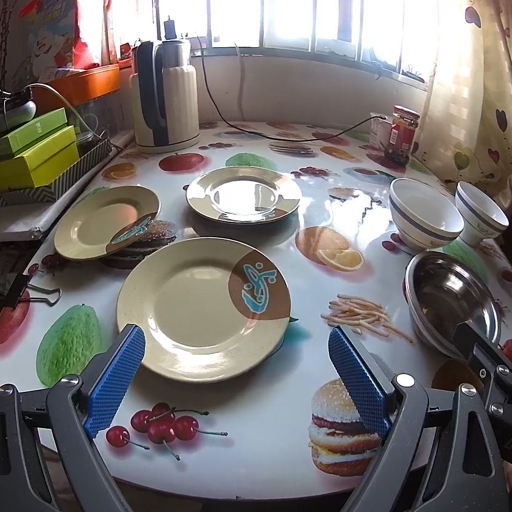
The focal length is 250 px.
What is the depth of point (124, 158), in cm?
46.7
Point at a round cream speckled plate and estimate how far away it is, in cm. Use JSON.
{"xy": [237, 194], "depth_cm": 33.5}
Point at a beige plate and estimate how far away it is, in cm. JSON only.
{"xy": [209, 305], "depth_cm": 21.8}
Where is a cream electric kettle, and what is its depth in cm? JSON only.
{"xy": [163, 80], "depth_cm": 37.5}
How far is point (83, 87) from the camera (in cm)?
40.7
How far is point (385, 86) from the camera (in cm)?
52.3
